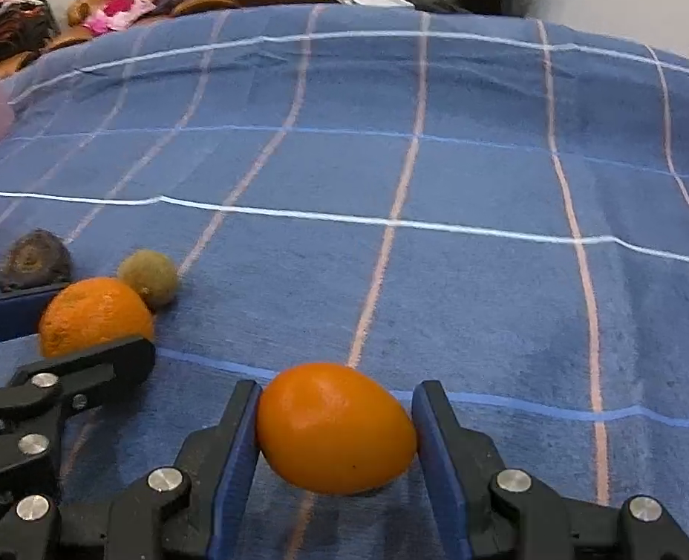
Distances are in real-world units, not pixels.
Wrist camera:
How far is the spot at (x=394, y=249) from the spot at (x=93, y=370)? Use a full sentence. Answer: The distance separating the spot at (x=394, y=249) and the spot at (x=93, y=370) is roughly 5.3 in.
I'd like to know the distance between the spot at (x=3, y=503) and the spot at (x=352, y=483). Use a full sentence. Answer: The vector from the spot at (x=3, y=503) to the spot at (x=352, y=483) has a length of 3.2 in.
Say the depth of the spot at (x=563, y=167). Tell me briefly. Answer: The spot at (x=563, y=167) is at a depth of 9.6 in.
Order the spot at (x=352, y=483) and the spot at (x=394, y=249) by distance to the camera: which is closest? Use a full sentence. Answer: Comparing how far the spot at (x=352, y=483) and the spot at (x=394, y=249) are from the camera, the nearer is the spot at (x=352, y=483).
camera to the spot at (x=93, y=370) distance pls
Use a full sentence. Answer: The distance between the camera and the spot at (x=93, y=370) comes out to 4.9 in.
How far into the scene is the spot at (x=3, y=503), counting from the camera? Tell me briefly. Answer: The depth at the spot at (x=3, y=503) is 2.7 in.
farther from camera: the spot at (x=42, y=380) or the spot at (x=18, y=116)? Use a full sentence. Answer: Checking the spot at (x=42, y=380) against the spot at (x=18, y=116), the farther from the camera turns out to be the spot at (x=18, y=116).
Give an estimate of the distance between the spot at (x=563, y=167) and the spot at (x=42, y=380). Use a full sentence. Answer: The distance of the spot at (x=563, y=167) from the spot at (x=42, y=380) is about 10.7 in.
